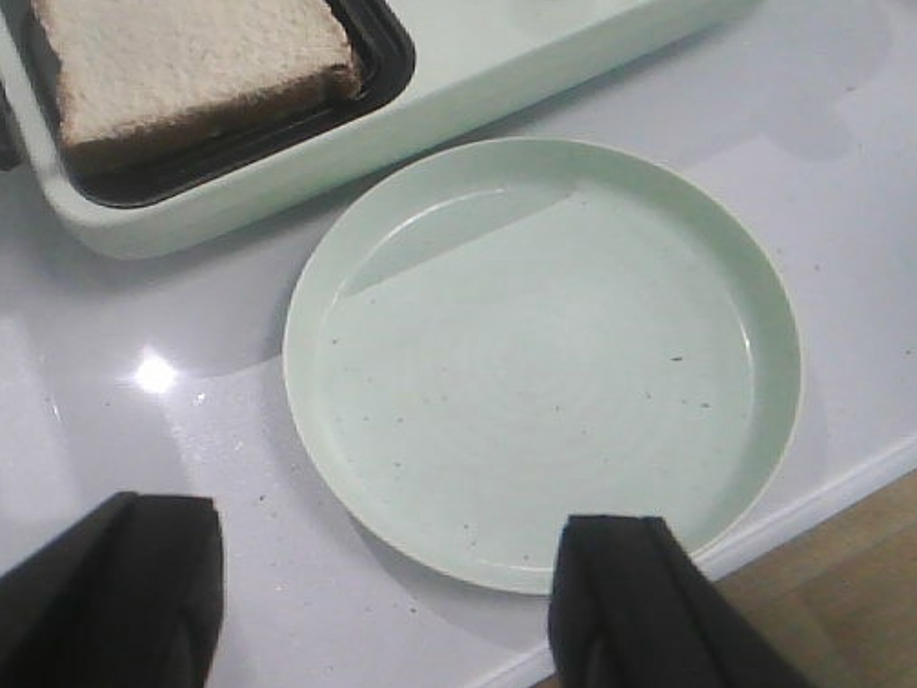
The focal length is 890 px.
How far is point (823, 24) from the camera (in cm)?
41.0
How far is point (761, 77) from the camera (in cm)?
39.9
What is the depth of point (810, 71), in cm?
39.8
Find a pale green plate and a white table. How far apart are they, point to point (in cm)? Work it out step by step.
Pale green plate: at (543, 361), depth ≈ 34.0 cm
White table: at (26, 443), depth ≈ 34.9 cm
Offset in the image plane ≈ 20.2 cm
Depth offset = 34.9 - 34.0 = 0.9 cm
Distance = √(offset in the image plane² + depth offset²) = √(20.2² + 0.9²) = 20.2 cm
